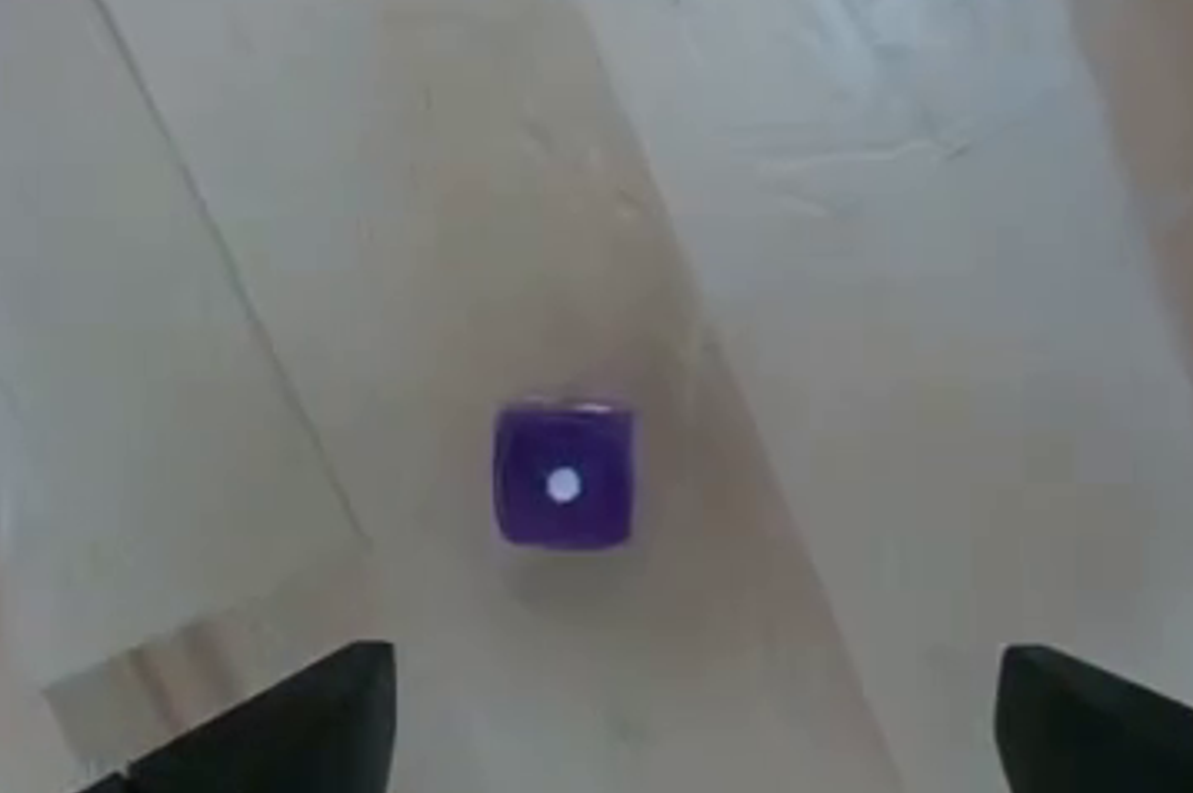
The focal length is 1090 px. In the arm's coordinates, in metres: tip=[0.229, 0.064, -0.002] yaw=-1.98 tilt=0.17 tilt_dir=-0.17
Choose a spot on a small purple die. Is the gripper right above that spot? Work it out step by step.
Small purple die: pixel (561, 471)
Spot straight below the gripper: (697, 645)
Gap right in the picture ~ -0.014 m
Gap up in the picture ~ 0.022 m
Picture right, in the arm's axes = (cos(yaw), sin(yaw)) = (cos(-1.98), sin(-1.98)) = (-0.398, -0.917)
Picture up, in the arm's axes = (-sin(yaw), cos(yaw)) = (0.917, -0.398)
Move = gap right * picture right + gap up * picture up = -0.014 * (-0.398, -0.917) + 0.022 * (0.917, -0.398) = (0.026, 0.004) m
Target = tip + move = (0.229, 0.064) + (0.026, 0.004) = (0.255, 0.068) m
Distance to move = sqrt(0.026**2 + 0.004**2) = 0.026 m
Lined up (within 0.02 m)? 0.026 >= 0.02, so no
